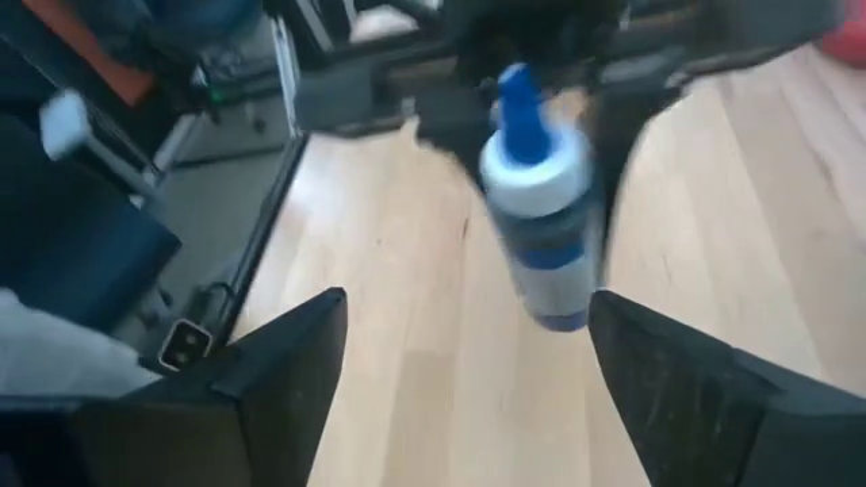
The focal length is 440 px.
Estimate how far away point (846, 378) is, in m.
0.261
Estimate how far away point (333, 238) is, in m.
0.469
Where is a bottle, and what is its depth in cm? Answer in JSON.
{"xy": [536, 163], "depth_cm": 12.1}
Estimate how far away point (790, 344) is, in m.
0.280
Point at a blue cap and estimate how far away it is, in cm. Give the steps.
Location: (524, 130)
Endpoints: (508, 67), (534, 164)
Apparent size = sqrt((534 - 508)**2 + (164 - 67)**2) = 100 px
True size ~ 2.6 cm
Distance = focal length * true size / apparent size = 440 * 2.6 / 100 = 11.4 cm
